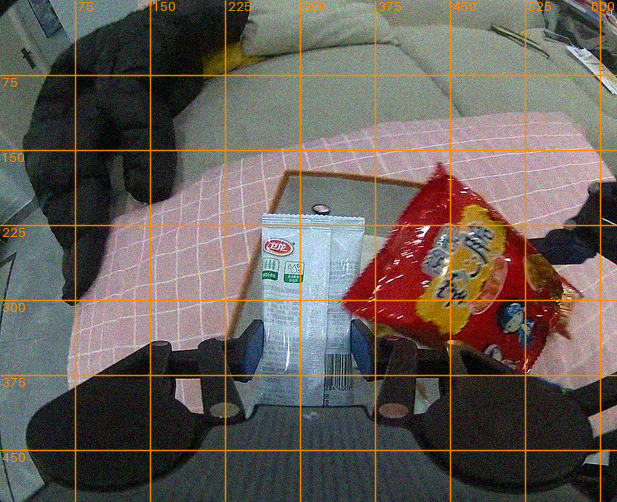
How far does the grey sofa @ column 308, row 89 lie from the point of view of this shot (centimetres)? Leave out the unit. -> 54.9
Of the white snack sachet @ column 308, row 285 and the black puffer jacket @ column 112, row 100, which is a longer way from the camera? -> black puffer jacket
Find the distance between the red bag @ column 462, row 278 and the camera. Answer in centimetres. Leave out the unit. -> 14.6
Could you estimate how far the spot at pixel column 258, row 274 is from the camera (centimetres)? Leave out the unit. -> 26.3
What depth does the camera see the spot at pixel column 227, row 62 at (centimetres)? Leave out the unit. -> 61.7
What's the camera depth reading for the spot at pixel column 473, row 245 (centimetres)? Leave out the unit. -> 14.6
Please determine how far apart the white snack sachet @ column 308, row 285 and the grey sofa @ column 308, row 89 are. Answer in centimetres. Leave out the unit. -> 55.1
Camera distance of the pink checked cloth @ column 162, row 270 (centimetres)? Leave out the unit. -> 38.8
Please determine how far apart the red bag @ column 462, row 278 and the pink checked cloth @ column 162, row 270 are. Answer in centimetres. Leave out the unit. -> 39.2
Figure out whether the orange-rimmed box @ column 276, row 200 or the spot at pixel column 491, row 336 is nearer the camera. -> spot at pixel column 491, row 336
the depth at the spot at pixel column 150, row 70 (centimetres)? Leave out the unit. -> 40.0
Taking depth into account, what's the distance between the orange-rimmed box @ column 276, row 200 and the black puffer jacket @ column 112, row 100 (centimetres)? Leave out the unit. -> 44.9
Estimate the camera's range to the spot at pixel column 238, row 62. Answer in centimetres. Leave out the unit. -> 62.6
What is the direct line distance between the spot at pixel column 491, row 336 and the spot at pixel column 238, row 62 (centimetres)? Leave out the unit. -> 81.2
